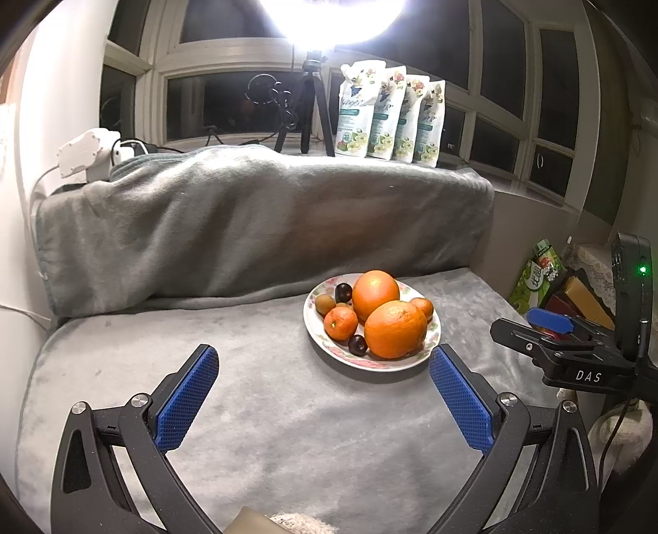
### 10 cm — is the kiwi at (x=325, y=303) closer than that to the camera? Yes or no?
No

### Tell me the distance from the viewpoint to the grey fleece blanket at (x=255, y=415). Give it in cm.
21.6

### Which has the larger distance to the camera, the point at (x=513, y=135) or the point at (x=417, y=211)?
point at (x=513, y=135)

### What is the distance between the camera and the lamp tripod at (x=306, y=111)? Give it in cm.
35.4

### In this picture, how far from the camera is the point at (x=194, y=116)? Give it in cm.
80.8

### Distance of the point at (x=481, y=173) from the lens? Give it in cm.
131.9

